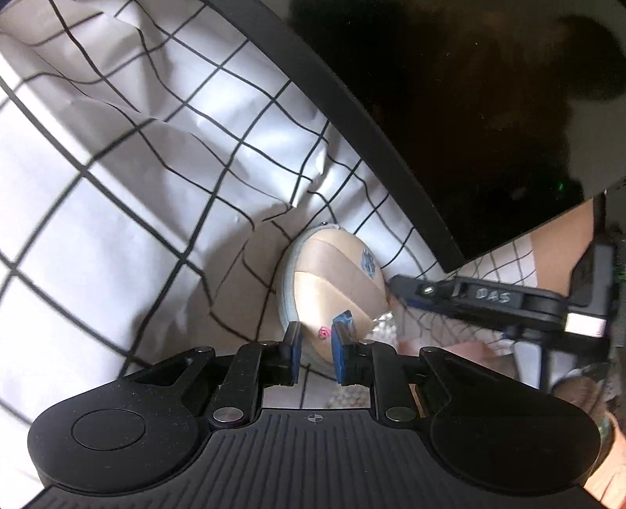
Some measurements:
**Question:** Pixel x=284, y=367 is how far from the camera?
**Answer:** 3.8 in

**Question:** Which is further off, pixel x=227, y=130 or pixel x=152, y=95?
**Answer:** Pixel x=227, y=130

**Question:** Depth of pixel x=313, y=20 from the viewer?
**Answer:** 3.8 in

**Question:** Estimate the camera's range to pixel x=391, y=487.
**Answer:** 1.6 in

